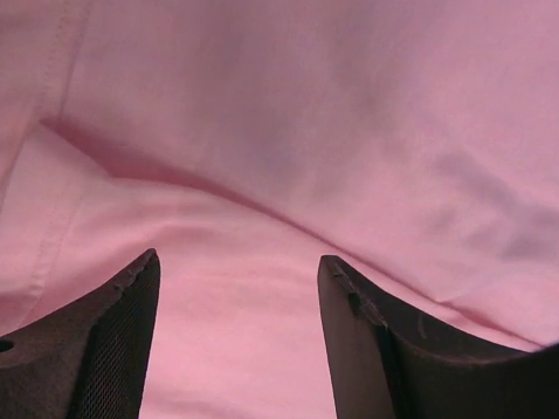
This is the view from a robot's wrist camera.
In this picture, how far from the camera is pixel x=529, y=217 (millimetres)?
193 mm.
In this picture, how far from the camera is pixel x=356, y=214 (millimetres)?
180 mm.
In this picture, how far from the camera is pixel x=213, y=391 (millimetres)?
233 mm.
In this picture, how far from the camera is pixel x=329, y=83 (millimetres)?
147 mm.
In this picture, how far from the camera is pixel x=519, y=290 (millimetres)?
220 mm.
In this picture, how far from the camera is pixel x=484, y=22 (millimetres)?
144 mm.
